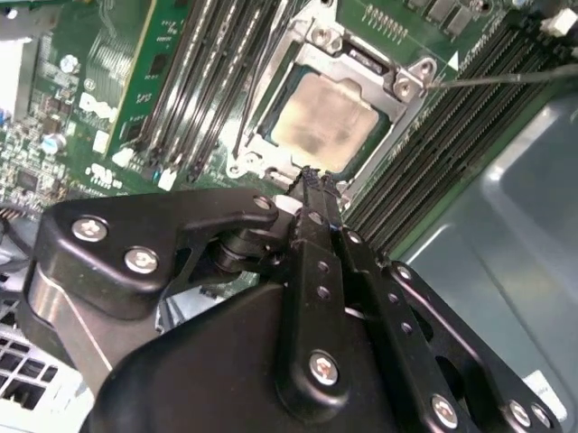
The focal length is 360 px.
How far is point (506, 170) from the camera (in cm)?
18.7
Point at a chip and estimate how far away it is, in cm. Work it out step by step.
Location: (326, 122)
Opposite edges: (299, 164), (352, 81)
Apparent size = √((352 - 299)² + (164 - 81)²) = 98 px
Actual size ≈ 4.8 cm
Distance = focal length × actual size / apparent size = 360 × 4.8 / 98 = 17.6 cm
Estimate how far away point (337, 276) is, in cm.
9.2
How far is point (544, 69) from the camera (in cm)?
16.4
